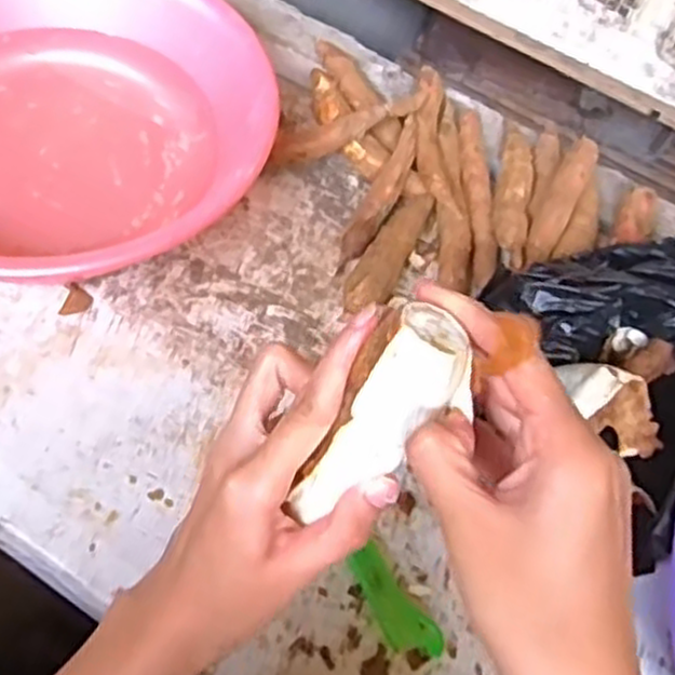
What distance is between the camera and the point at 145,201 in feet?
2.398

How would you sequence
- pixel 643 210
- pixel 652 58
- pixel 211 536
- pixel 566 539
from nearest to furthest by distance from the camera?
pixel 566 539, pixel 211 536, pixel 643 210, pixel 652 58

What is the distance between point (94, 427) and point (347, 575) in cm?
21.8

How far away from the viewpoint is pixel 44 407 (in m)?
0.627

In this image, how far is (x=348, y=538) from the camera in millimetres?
309

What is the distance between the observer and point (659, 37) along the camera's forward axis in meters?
0.927

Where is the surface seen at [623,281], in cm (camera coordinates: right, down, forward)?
(23.2, -5.1, 68.1)

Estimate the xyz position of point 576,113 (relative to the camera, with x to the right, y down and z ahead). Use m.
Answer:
(0.497, -0.474, 1.660)

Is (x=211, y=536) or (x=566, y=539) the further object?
(x=211, y=536)

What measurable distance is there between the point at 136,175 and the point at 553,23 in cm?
54.4

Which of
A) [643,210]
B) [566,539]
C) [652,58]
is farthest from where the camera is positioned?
[652,58]

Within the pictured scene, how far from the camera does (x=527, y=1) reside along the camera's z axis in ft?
3.115

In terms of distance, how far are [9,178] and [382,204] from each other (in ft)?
1.174

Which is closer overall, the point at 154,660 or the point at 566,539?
the point at 566,539

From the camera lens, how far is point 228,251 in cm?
74.1

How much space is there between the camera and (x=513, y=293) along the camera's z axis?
692 mm

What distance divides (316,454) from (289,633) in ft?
1.042

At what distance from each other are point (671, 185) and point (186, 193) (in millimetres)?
1313

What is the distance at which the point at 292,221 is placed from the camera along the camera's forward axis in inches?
30.40

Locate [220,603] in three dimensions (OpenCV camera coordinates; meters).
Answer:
(-0.045, 0.097, 0.320)

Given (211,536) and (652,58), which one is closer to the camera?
(211,536)

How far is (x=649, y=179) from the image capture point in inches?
67.88

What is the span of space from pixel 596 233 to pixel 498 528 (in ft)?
1.972
